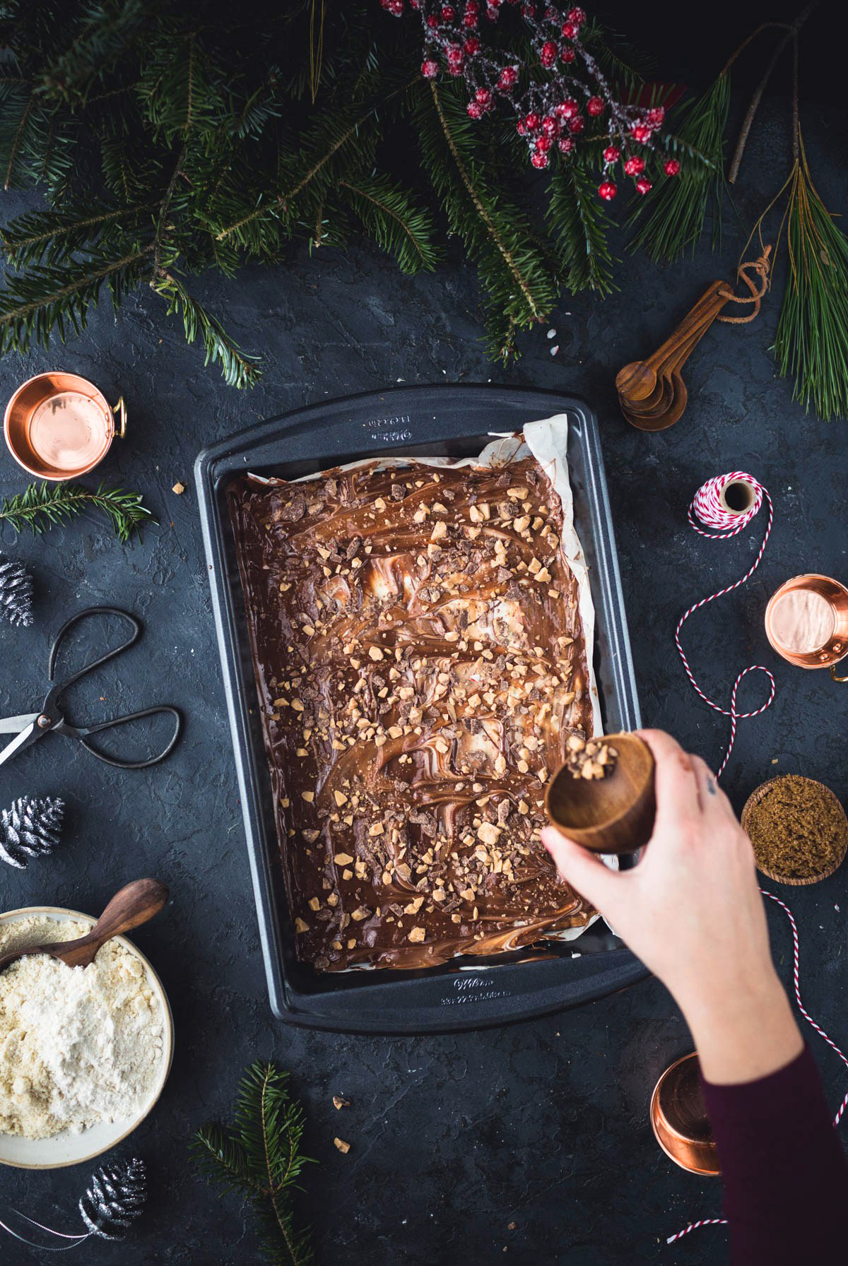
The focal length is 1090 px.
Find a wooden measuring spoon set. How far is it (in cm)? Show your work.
Location: (663, 367)
Edges: (627, 419), (769, 247)
Apparent size = sqrt((769 - 627)^2 + (419 - 247)^2) = 223 px
Physical size ≈ 14.6 cm
Depth = focal length * physical size / apparent size = 1090 * 14.6 / 223 = 71.4 cm
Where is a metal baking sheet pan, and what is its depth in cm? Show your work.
Location: (615, 687)
Edges: (393, 389), (428, 1032)
Apparent size = sqrt((428 - 393)^2 + (1032 - 389)^2) = 644 px
Physical size ≈ 38.3 cm
Depth = focal length * physical size / apparent size = 1090 * 38.3 / 644 = 64.8 cm
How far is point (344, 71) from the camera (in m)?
0.59
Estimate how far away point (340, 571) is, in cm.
69.0
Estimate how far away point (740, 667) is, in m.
0.74
